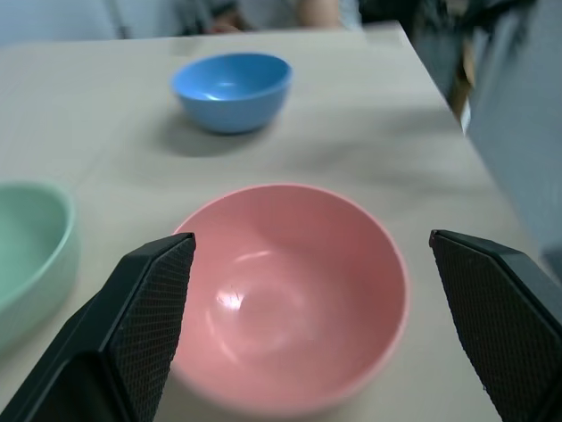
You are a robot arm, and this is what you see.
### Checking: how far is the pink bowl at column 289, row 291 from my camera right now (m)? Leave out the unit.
0.242

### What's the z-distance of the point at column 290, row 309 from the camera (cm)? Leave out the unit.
23.4

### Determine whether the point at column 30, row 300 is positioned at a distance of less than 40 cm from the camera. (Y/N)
Y.

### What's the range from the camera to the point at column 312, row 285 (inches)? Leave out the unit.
9.5

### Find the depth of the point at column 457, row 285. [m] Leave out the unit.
0.088

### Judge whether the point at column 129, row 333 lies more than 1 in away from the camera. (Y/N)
Y.

